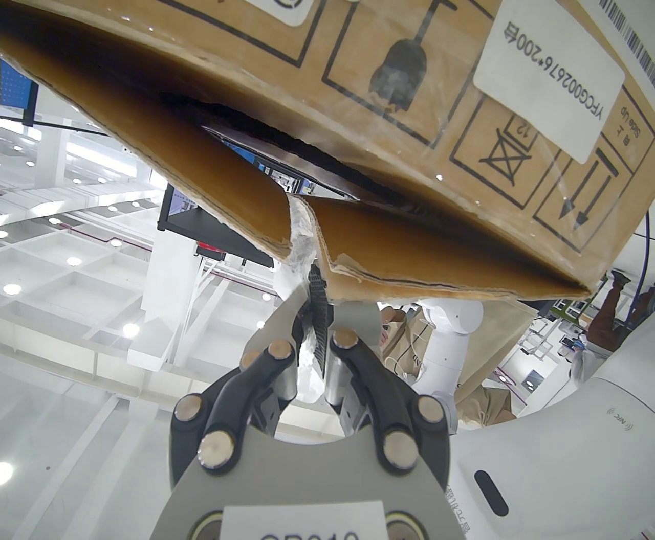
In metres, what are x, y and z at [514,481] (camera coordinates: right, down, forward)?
(0.298, 0.320, 0.355)

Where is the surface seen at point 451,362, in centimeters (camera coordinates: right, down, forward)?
(29.9, 20.9, 56.3)

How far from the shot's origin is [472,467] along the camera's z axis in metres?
0.396

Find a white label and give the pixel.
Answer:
(549,84)

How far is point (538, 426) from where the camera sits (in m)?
0.386

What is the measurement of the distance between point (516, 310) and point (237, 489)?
3.073 ft

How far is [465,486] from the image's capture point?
379mm

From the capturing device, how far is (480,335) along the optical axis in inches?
30.45

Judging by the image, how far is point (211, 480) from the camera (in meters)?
0.068

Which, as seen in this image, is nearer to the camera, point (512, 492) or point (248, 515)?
point (248, 515)

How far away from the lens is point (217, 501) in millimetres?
64

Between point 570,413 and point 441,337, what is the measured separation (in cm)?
24.7

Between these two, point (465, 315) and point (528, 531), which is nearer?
point (528, 531)

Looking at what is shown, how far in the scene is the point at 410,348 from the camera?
87.8cm

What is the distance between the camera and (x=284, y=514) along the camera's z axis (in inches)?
2.40

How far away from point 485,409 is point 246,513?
1021 millimetres

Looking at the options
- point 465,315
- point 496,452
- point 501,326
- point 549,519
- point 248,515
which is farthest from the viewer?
point 501,326
